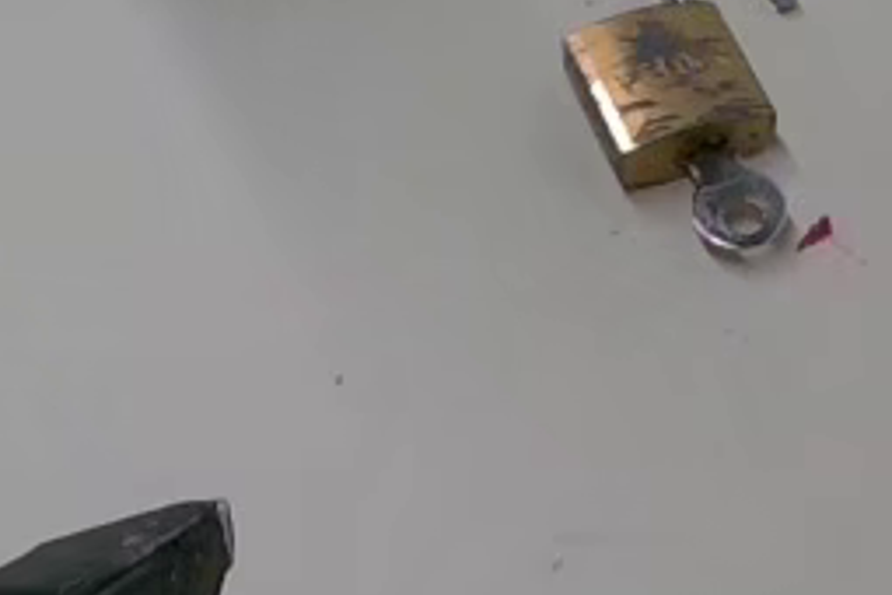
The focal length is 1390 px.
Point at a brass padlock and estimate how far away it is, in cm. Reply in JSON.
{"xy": [662, 78], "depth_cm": 19.0}
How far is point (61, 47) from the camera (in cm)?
20.6
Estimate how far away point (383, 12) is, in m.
0.206
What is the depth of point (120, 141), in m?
0.197
